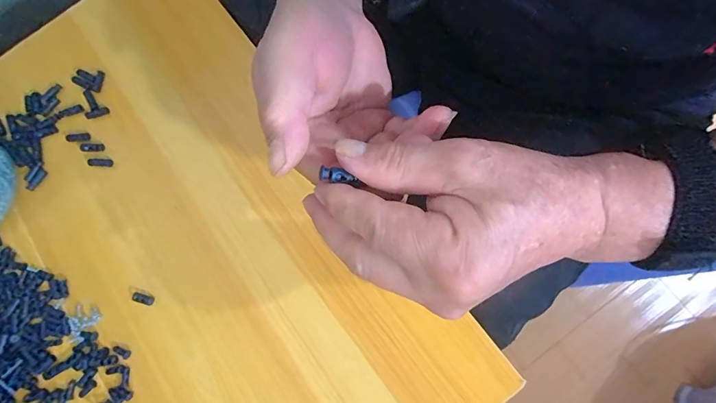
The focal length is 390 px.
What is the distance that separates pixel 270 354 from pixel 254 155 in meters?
0.189

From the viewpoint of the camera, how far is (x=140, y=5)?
1.488 feet

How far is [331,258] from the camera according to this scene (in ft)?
1.167

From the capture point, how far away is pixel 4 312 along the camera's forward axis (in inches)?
14.48

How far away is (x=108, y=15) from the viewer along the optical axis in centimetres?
44.8

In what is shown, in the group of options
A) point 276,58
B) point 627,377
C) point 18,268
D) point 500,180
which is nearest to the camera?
point 500,180

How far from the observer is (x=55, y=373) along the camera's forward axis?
0.354 meters

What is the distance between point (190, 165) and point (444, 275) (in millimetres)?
325

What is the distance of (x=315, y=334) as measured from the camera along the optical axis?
0.340 meters

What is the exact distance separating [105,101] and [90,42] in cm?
7.7

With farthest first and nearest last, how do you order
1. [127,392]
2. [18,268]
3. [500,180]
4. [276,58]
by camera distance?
[18,268]
[127,392]
[276,58]
[500,180]

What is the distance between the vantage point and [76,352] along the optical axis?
0.356 m

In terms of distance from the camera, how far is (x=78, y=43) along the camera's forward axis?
0.434 metres

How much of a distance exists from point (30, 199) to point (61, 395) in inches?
7.66

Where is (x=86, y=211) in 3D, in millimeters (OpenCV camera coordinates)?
(-272, 10, 392)

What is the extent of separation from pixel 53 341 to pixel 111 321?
5.6 cm

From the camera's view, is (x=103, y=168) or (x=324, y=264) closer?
(x=324, y=264)

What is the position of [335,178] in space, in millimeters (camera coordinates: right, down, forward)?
(-11, -11, 187)

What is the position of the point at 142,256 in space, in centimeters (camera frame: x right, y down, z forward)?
(-20.7, 5.3, 37.6)

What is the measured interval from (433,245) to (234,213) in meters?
0.268

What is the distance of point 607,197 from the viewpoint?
16.9cm

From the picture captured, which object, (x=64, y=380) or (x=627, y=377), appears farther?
(x=627, y=377)
